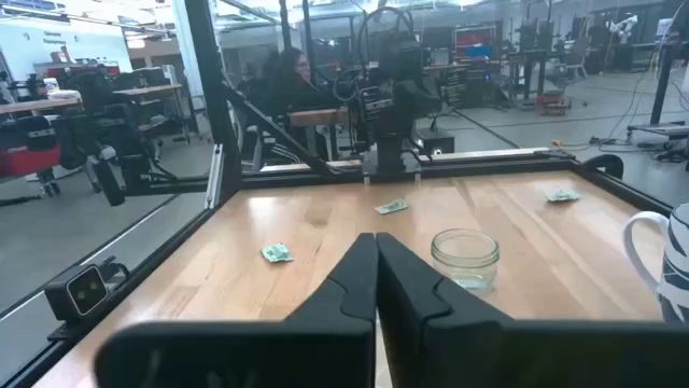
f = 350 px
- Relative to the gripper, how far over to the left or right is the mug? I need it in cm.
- 26.1 centimetres right.
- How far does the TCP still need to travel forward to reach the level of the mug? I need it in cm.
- 14.9 centimetres.
